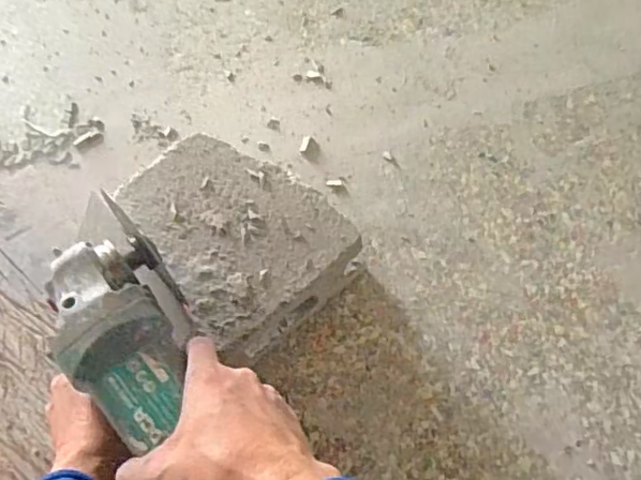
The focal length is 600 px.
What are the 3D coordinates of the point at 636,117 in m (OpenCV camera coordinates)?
(0.352, -0.137, 0.671)

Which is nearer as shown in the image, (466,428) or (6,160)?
(466,428)

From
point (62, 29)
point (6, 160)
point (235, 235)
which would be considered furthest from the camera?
point (62, 29)

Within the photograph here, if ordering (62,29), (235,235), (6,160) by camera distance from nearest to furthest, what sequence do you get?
(235,235)
(6,160)
(62,29)

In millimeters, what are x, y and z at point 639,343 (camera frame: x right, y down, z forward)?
(307, 100, 579)

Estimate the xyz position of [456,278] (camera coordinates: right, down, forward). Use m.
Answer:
(0.137, 0.039, 0.609)

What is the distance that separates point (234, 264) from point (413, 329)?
0.19 m

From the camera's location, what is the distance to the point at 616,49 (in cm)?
70.9

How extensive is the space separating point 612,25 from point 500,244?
0.33 meters

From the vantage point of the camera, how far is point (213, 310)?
503mm

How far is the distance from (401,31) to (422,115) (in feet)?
0.41

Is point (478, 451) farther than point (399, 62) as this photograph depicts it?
No

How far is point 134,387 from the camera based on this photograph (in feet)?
1.24

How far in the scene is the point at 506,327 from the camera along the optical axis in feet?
1.93

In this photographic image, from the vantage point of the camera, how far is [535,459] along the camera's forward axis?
54.1cm

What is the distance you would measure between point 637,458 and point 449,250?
0.25 m

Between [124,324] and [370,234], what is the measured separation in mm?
311

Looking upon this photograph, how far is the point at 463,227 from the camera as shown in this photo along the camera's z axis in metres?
0.63

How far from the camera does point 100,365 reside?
1.235ft

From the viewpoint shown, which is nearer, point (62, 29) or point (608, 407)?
point (608, 407)

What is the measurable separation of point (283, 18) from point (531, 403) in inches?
20.70

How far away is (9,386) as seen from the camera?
0.56 m

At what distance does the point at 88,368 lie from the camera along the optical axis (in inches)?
14.81
